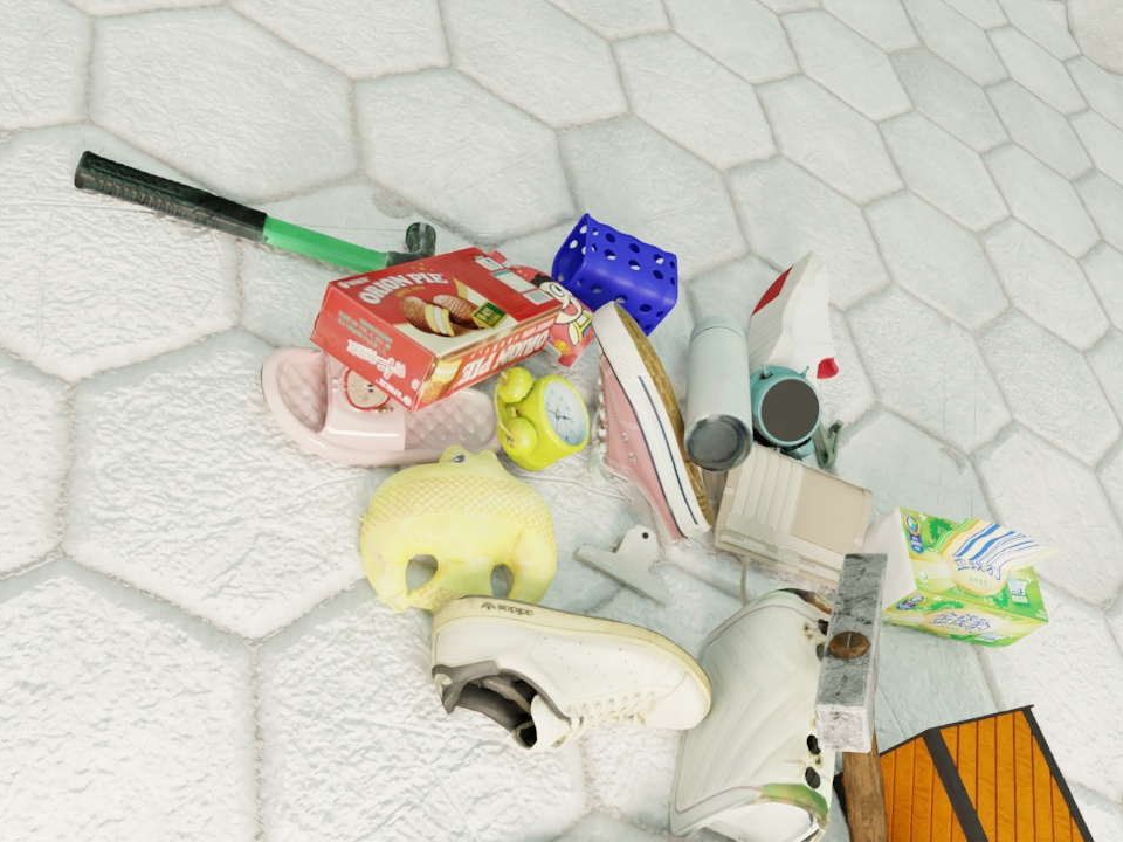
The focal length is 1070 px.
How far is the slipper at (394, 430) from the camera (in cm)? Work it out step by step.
Edge pixels: (260, 388), (498, 447)
Actual size parallel to the image plane ≈ 21.3 cm
Size in the image = sqrt((498 - 260)^2 + (447 - 388)^2) = 245 px
Distance = focal length * actual size / size in the image = 1070 * 21.3 / 245 = 93.0 cm
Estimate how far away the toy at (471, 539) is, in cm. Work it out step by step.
Edge pixels: (360, 528), (554, 528)
Actual size parallel to the image plane ≈ 16.2 cm
Size in the image = 554 - 360 = 194 px
Distance = focal length * actual size / size in the image = 1070 * 16.2 / 194 = 89.4 cm
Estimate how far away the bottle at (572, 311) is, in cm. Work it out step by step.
Edge pixels: (493, 250), (570, 367)
Actual size parallel to the image plane ≈ 14.2 cm
Size in the image = sqrt((570 - 493)^2 + (367 - 250)^2) = 140 px
Distance = focal length * actual size / size in the image = 1070 * 14.2 / 140 = 108.5 cm
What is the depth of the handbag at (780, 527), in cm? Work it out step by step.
Edge pixels: (708, 481), (861, 547)
Actual size parallel to the image plane ≈ 16.7 cm
Size in the image = sqrt((861 - 708)^2 + (547 - 481)^2) = 167 px
Distance = focal length * actual size / size in the image = 1070 * 16.7 / 167 = 107.0 cm
